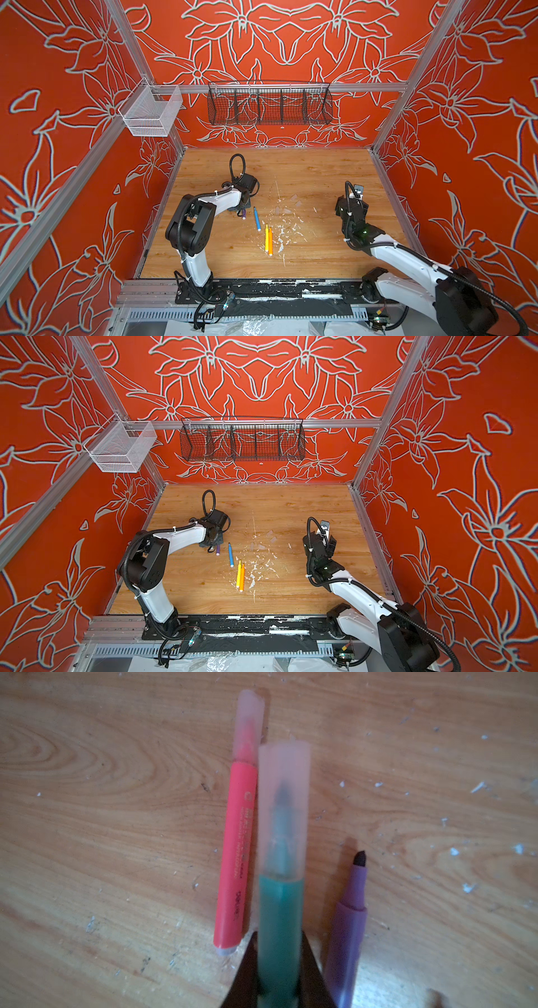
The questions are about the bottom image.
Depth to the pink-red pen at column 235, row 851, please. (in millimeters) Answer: 102
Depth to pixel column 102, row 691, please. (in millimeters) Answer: 133
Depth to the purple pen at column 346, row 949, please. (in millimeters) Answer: 93
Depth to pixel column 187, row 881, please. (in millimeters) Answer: 121
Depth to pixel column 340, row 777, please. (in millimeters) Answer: 105
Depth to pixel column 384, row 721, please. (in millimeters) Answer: 101
